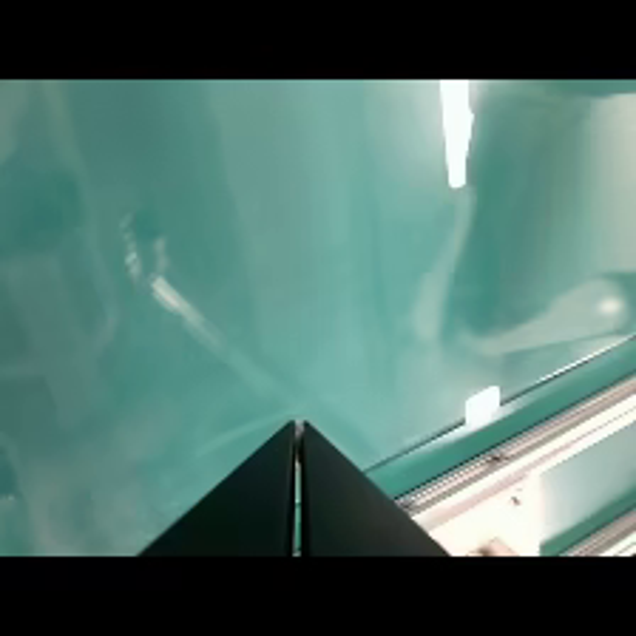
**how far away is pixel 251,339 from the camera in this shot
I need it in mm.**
Close to 315 millimetres.

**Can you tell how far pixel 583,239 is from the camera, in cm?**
I'd say 39.1 centimetres.

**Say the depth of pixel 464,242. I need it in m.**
0.352 metres or so.

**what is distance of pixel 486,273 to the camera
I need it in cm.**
36.8 centimetres.

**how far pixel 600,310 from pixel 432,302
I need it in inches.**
About 5.2 inches apart.

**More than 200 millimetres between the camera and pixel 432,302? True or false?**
true

